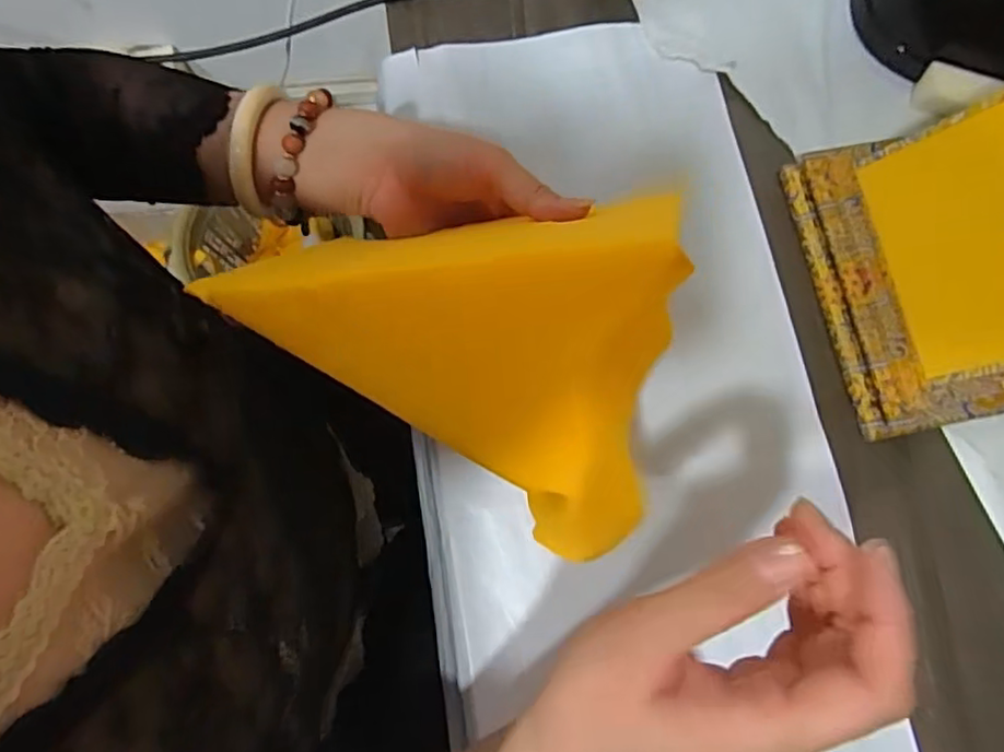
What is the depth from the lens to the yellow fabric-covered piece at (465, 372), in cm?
26.7
